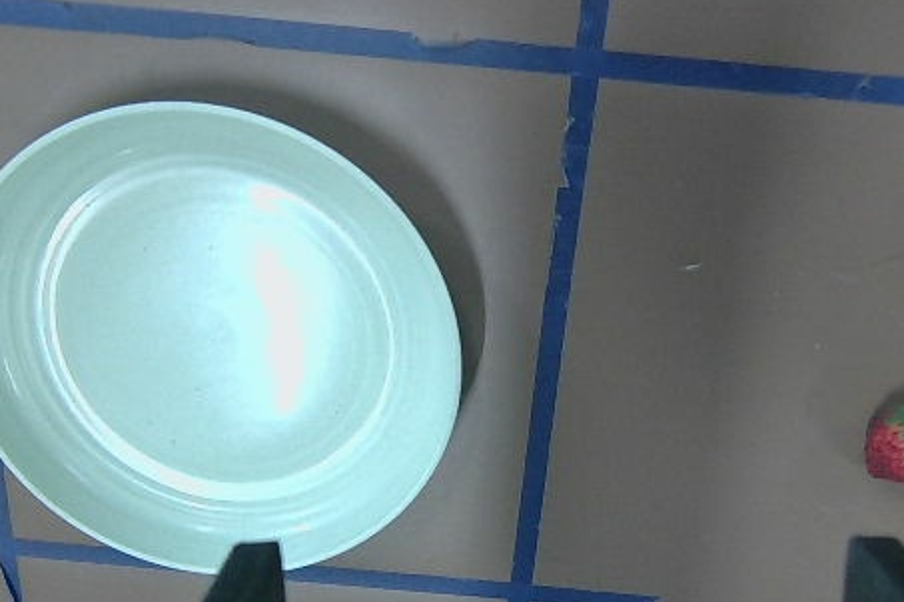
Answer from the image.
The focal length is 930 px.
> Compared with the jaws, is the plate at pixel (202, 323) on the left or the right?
Pretty sure it's left.
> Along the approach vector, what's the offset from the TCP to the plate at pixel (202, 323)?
Close to 8.5 inches.
